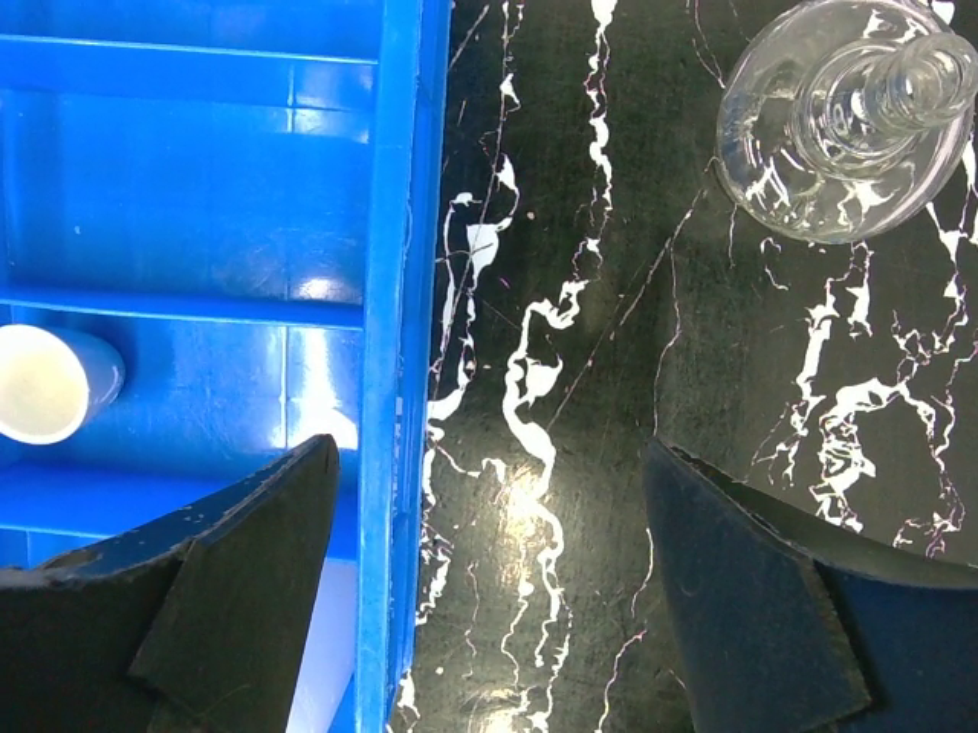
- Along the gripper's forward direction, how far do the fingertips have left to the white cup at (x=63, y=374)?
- ~6.2 cm
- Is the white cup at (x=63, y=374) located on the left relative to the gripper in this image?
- Yes
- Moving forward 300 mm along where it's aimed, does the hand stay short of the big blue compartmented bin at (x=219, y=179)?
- No
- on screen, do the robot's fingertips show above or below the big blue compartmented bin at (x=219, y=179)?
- Below
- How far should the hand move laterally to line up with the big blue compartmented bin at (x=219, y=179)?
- 11.2 cm left
